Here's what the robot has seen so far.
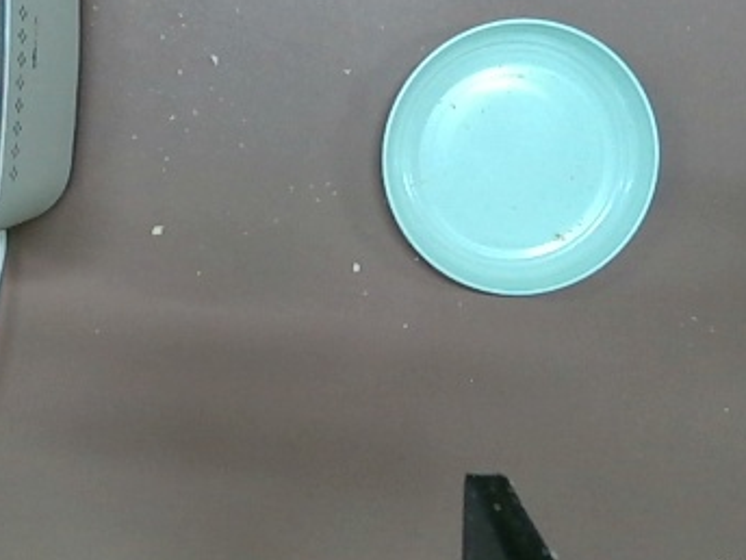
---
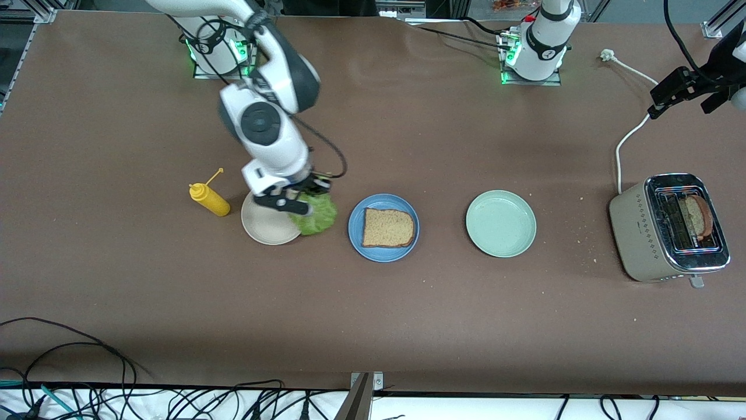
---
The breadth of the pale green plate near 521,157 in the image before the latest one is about 19.9 cm.
